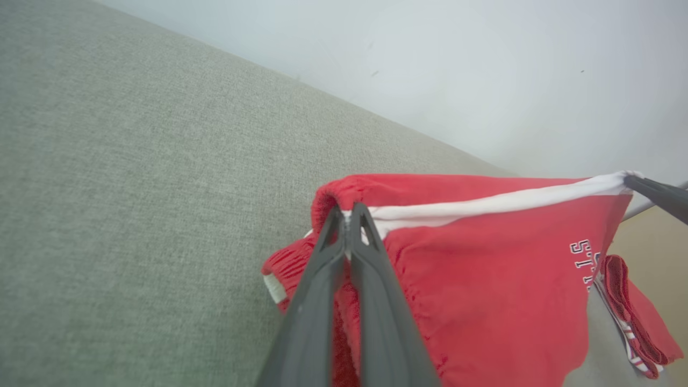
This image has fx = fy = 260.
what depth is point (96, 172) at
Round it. I'd say 5 inches.
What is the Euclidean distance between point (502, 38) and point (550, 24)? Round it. roughly 3 inches
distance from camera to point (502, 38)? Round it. Estimated at 17 inches.
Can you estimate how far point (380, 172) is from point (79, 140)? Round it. 9 inches or so.
